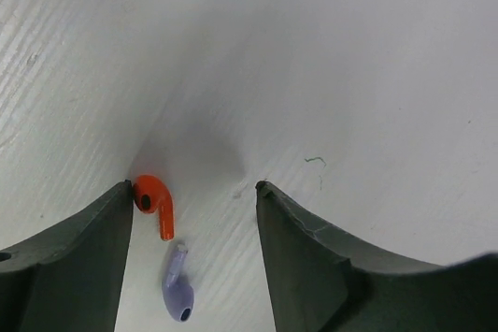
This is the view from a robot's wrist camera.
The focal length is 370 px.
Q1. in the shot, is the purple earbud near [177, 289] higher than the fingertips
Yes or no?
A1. no

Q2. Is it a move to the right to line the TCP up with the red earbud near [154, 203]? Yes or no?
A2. no

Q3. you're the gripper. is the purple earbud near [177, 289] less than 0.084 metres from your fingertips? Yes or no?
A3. yes

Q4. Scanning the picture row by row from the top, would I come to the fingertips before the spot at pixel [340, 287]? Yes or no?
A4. yes

